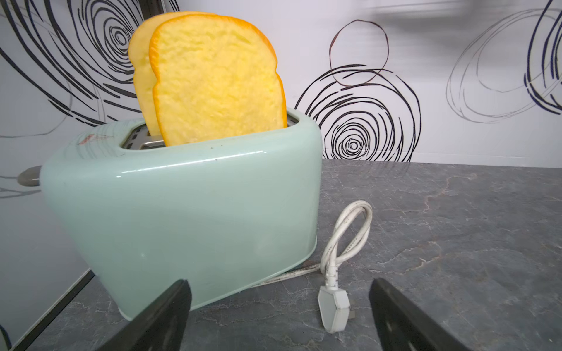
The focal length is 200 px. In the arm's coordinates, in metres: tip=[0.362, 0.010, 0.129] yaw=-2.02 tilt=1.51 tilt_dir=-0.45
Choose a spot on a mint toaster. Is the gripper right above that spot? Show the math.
Mint toaster: pixel (182, 213)
Where the gripper would land: below the image
Offset right in the image ≈ -0.070 m
Offset up in the image ≈ 0.053 m
Image right, in the arm's axes = (cos(yaw), sin(yaw)) = (cos(-2.02), sin(-2.02)) = (-0.434, -0.901)
Image up, in the arm's axes = (-sin(yaw), cos(yaw)) = (0.901, -0.434)
Move = offset right · image right + offset up · image up = -0.070 · (-0.434, -0.901) + 0.053 · (0.901, -0.434) = (0.078, 0.040) m
New position = tip + move = (0.362, 0.010) + (0.078, 0.040) = (0.440, 0.050) m
Length of the move = √(0.078² + 0.040²) = 0.088 m
Lined up (within 0.02 m)? 0.088 ≥ 0.02, so no
